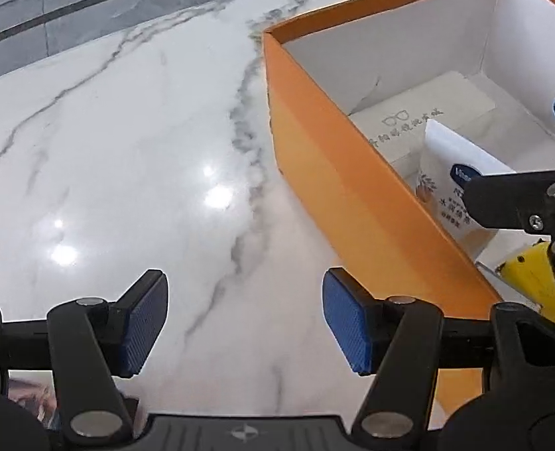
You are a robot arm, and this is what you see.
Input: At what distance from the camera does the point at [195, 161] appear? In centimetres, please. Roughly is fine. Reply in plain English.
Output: The camera sees the point at [195, 161] at a depth of 36 cm.
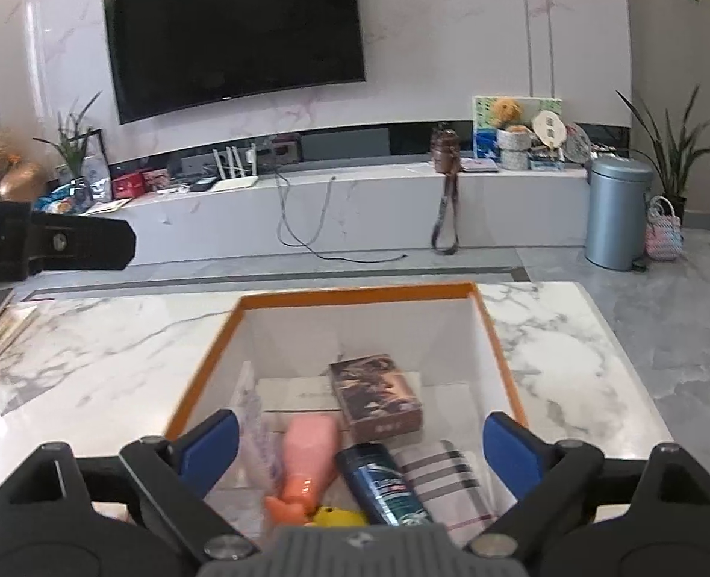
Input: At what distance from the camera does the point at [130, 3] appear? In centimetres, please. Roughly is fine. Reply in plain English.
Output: The camera sees the point at [130, 3] at a depth of 159 cm.
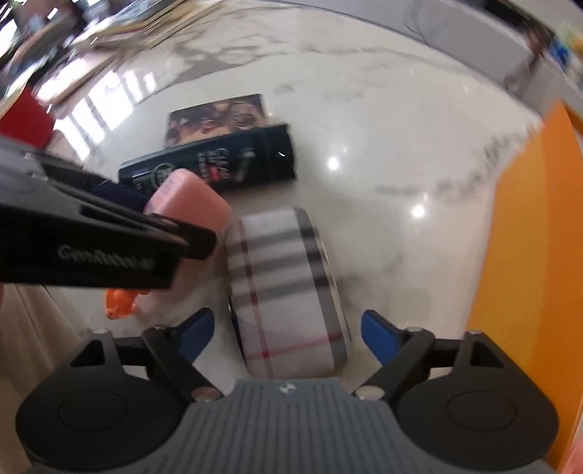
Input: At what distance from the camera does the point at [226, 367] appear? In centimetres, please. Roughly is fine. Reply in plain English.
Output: The camera sees the point at [226, 367] at a depth of 16 cm.
